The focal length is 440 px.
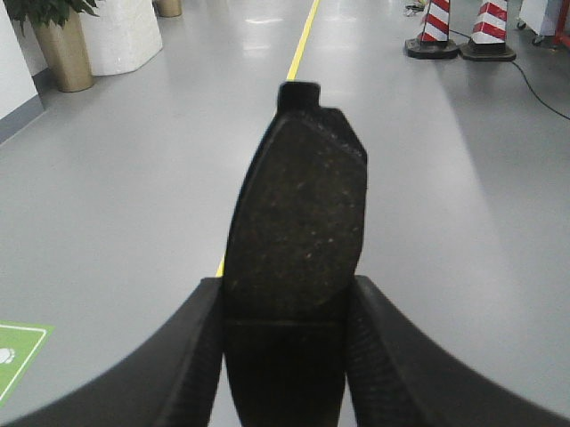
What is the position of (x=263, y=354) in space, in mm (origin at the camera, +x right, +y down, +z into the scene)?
(-6, 45, 126)

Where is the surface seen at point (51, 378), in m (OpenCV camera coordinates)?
(-0.665, 0.514, 1.264)

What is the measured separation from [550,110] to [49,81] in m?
3.248

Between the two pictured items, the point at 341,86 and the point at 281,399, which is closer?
the point at 281,399

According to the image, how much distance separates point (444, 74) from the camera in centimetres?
307.7

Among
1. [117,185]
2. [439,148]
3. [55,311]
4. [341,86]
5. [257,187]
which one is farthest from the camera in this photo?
[341,86]

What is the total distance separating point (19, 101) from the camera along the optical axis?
257.0cm

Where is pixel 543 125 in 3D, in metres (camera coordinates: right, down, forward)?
(1.406, -0.397, 2.401)

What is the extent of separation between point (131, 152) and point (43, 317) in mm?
1084

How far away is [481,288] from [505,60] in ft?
7.816

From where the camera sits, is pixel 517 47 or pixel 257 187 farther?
pixel 517 47

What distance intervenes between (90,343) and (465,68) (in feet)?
9.684

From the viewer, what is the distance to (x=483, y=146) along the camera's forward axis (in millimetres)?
2253

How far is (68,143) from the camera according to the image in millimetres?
2446

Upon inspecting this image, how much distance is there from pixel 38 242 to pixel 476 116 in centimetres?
231.2

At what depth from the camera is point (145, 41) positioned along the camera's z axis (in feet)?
11.397

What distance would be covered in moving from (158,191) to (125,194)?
148 mm

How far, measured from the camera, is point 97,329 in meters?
1.394

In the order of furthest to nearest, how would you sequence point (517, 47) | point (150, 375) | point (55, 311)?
1. point (517, 47)
2. point (55, 311)
3. point (150, 375)

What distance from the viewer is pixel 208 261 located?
5.308ft

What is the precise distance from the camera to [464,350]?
1.290 meters

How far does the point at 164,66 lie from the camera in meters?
3.444

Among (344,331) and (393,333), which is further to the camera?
(344,331)
